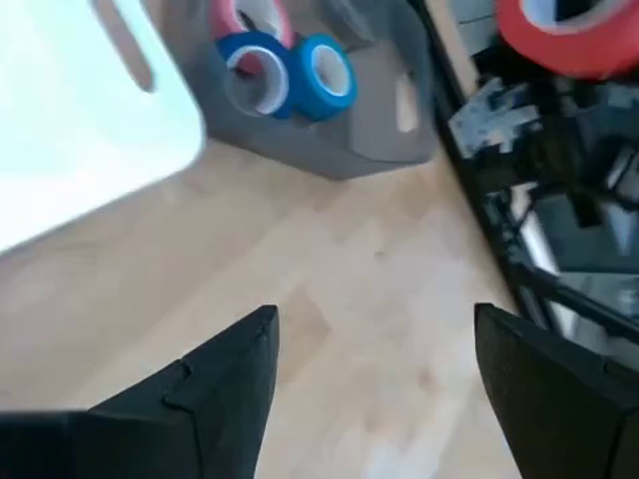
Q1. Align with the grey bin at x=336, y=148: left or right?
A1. The grey bin at x=336, y=148 is positioned to the gripper's left.

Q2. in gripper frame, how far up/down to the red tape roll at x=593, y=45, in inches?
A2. The gripper's vertical error to the red tape roll at x=593, y=45, expressed in its own frame, is 2.7 in up.

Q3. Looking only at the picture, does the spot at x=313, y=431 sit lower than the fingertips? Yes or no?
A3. Yes.

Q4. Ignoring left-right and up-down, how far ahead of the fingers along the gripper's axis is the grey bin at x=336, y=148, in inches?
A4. The fingertips would draw even with the grey bin at x=336, y=148 after a forward move of 8.3 in.

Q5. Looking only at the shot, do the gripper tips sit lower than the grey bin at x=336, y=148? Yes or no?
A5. Yes.

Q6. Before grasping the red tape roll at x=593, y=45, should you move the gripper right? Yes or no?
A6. Yes

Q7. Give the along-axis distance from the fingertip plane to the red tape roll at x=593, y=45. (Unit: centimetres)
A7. The forward offset of the red tape roll at x=593, y=45 from the gripper's fingertips along the gripper's pointing direction is 6.2 cm.

